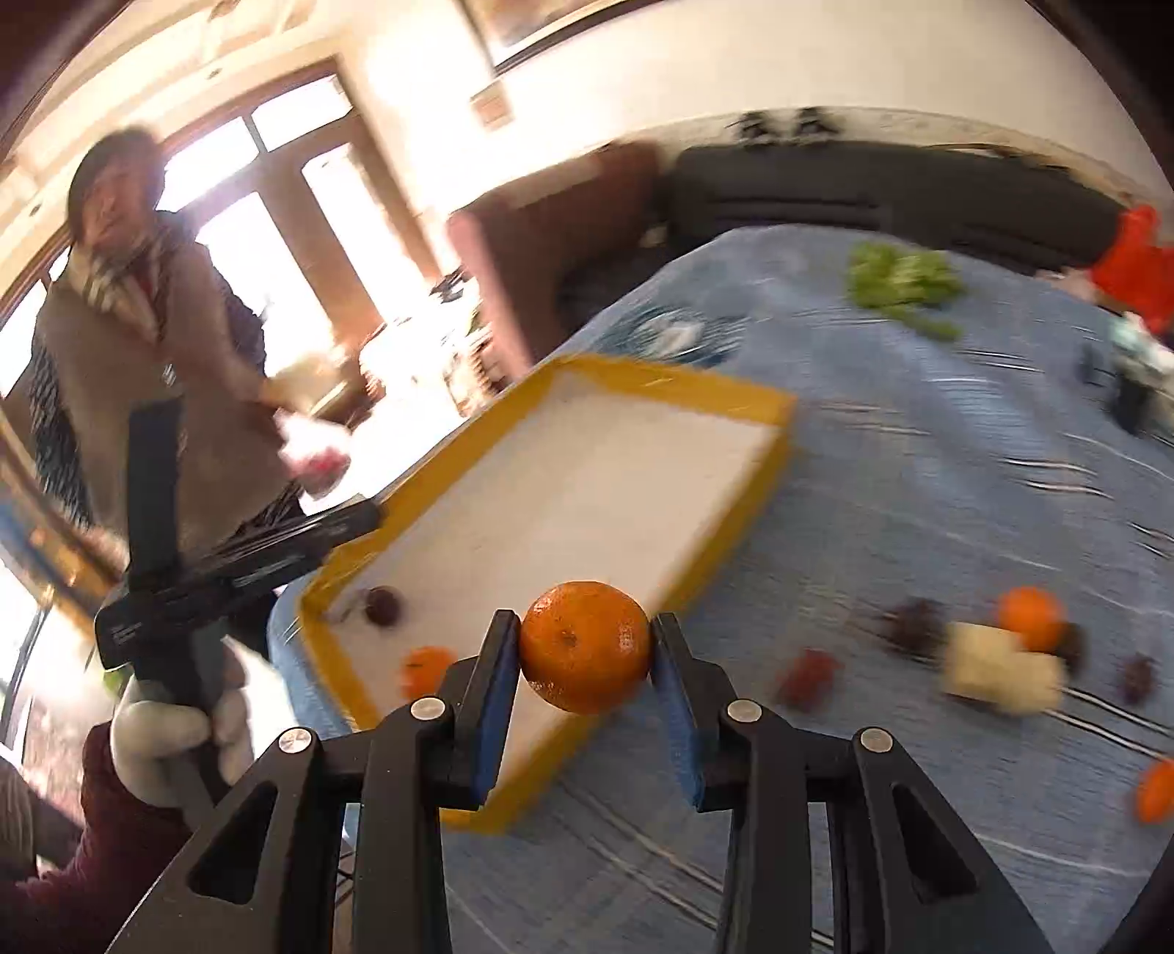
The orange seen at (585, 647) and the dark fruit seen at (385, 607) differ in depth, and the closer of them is the orange.
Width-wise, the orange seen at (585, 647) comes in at 3 cm.
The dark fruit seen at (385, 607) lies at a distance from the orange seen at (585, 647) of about 23 cm.
